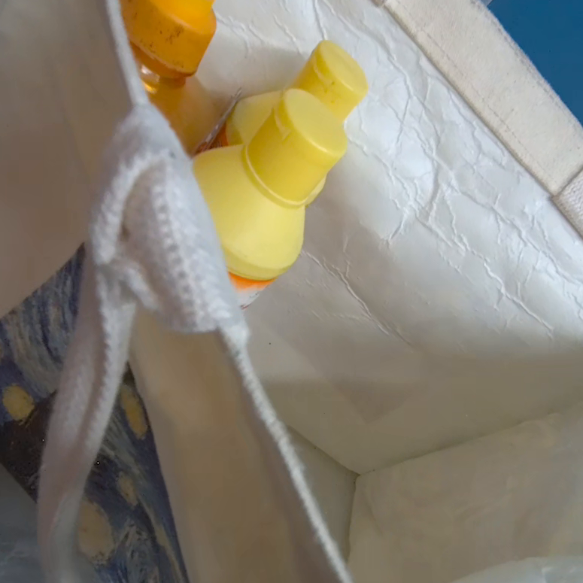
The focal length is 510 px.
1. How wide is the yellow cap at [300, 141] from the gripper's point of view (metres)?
about 0.027 metres
